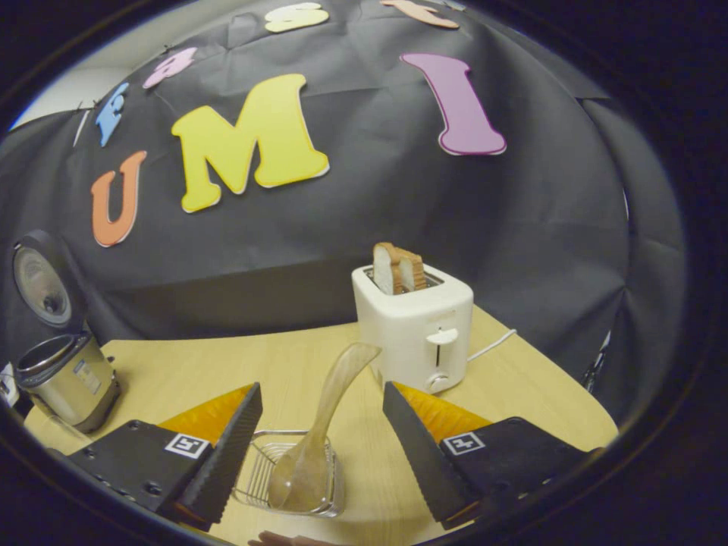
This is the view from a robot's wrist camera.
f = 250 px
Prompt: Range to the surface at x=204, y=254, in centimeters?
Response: 46 cm.

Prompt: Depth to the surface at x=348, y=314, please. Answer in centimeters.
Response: 53 cm from the camera.

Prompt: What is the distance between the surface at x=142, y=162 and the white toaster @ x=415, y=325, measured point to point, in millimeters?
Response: 773 mm

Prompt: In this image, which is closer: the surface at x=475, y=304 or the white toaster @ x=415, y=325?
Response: The white toaster @ x=415, y=325 is closer to the camera.

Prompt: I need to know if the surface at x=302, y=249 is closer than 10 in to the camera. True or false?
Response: false

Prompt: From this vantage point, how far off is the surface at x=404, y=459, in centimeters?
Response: Looks like 19 cm.

